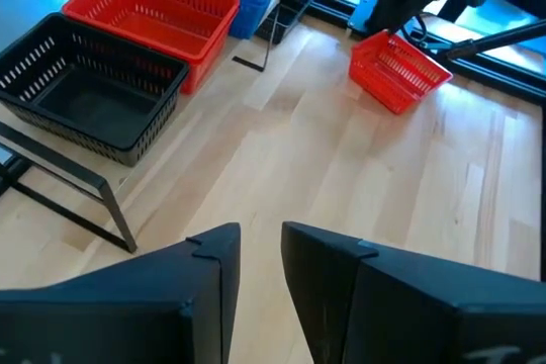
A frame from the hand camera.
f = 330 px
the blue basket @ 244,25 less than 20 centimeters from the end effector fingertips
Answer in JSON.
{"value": false}
